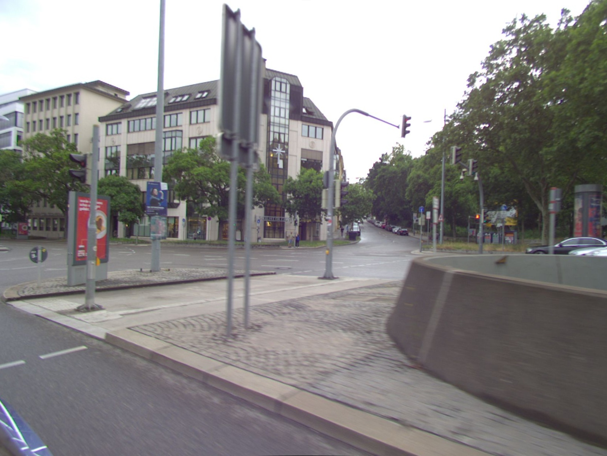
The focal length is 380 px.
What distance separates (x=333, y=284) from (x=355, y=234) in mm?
48627

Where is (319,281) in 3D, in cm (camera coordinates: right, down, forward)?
(51, 163, 1199)

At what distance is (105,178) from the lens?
51412mm

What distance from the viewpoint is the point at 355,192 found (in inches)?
2425

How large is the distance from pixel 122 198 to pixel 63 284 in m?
42.2

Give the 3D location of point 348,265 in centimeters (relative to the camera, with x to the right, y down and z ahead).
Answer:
(228, 181, 1895)

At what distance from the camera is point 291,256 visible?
2642cm

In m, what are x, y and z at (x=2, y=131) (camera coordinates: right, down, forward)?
(-59.75, -18.56, 75.88)

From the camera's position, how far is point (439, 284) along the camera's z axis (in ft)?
33.7

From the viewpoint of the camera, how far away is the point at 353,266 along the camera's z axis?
61.3ft

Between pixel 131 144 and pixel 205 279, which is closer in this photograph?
pixel 205 279

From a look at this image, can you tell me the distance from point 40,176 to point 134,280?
51804mm

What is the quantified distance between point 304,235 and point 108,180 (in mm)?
28242

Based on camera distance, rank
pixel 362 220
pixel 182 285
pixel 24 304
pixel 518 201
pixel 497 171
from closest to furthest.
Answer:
pixel 24 304
pixel 182 285
pixel 497 171
pixel 518 201
pixel 362 220

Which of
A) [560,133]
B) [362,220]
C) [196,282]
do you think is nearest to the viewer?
[196,282]

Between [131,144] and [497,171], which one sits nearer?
[497,171]

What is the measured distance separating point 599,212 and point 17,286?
2936cm

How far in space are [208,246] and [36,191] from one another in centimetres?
3187

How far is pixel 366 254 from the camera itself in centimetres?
2845

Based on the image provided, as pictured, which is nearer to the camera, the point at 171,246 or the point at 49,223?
the point at 171,246

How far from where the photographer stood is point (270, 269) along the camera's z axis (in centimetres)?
1652

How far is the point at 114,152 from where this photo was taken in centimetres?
5923

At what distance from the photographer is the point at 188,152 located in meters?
42.7
